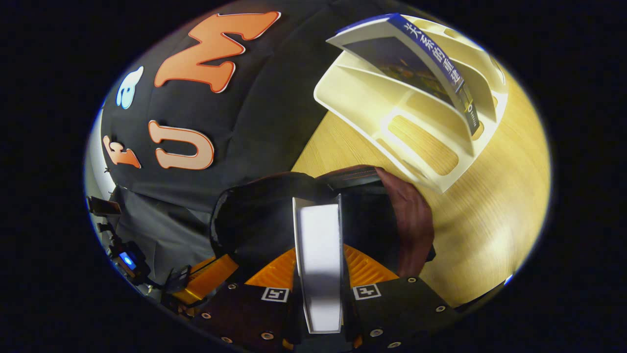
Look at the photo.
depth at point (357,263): 10.3 cm
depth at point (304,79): 41.8 cm
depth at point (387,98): 27.6 cm
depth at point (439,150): 21.0 cm
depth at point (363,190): 29.9 cm
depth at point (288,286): 7.6 cm
